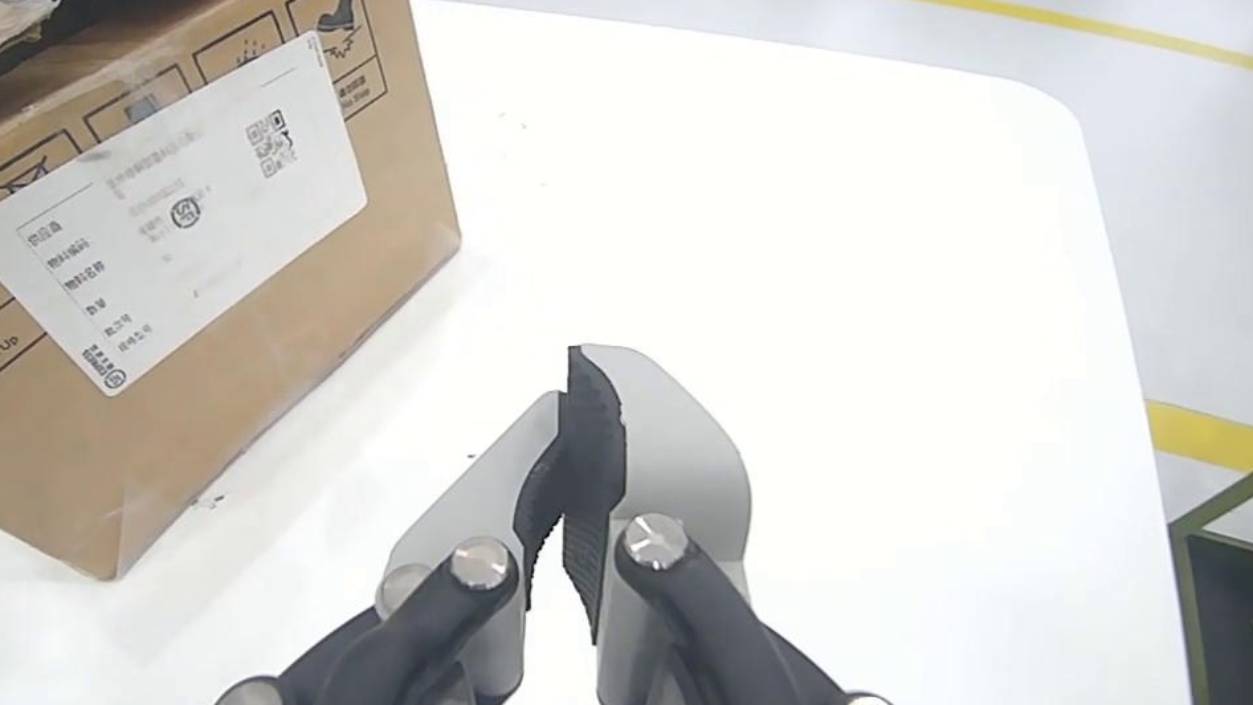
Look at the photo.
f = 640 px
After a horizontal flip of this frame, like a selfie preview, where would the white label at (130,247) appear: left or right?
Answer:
Right
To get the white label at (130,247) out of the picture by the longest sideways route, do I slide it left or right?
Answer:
Right
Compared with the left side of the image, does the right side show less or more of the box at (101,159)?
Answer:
Less
